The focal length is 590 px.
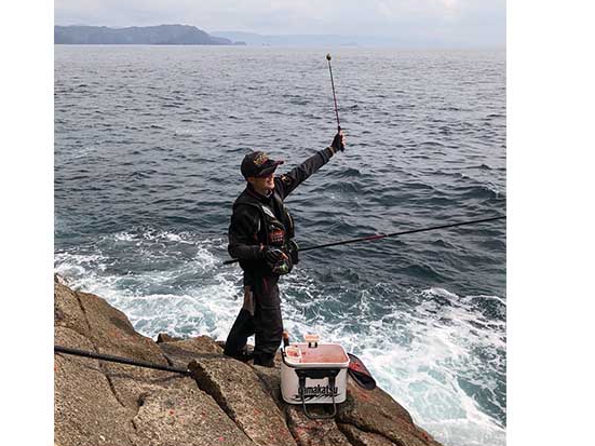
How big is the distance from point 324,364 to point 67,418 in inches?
60.6

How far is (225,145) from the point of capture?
801 inches

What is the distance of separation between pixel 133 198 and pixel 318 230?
5306mm

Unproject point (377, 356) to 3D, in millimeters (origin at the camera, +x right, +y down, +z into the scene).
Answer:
(1015, 1702, 7523)

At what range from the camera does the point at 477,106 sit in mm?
28245

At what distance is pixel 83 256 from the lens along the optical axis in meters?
11.0

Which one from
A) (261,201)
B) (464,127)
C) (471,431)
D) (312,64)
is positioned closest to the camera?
(261,201)

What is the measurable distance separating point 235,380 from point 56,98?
100ft

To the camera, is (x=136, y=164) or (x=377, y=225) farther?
(x=136, y=164)

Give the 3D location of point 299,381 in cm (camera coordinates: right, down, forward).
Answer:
(1, 101, 375)

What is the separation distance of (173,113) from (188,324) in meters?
20.2

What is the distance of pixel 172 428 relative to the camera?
11.2 feet

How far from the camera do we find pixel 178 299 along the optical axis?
911 centimetres

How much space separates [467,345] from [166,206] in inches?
335

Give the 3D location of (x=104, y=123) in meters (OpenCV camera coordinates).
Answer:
(-8.25, -4.24, 24.91)

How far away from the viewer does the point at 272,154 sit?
54.6ft

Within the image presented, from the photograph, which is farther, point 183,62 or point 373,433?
point 183,62

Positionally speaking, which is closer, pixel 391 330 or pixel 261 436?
pixel 261 436

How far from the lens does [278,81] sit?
4087cm

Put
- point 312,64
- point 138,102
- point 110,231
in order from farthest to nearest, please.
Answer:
point 312,64 > point 138,102 > point 110,231

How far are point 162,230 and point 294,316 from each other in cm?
488

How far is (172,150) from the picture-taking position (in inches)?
796

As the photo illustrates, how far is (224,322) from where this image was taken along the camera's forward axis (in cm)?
845
